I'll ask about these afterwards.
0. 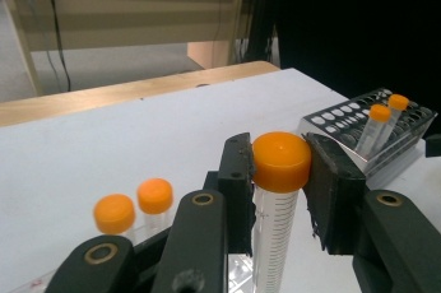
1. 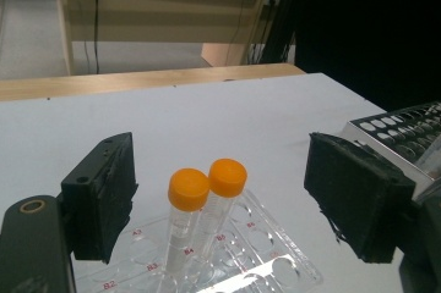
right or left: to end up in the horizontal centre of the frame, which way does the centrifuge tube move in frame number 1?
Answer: Left
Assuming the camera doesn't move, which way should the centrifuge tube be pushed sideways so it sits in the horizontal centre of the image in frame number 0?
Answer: Right
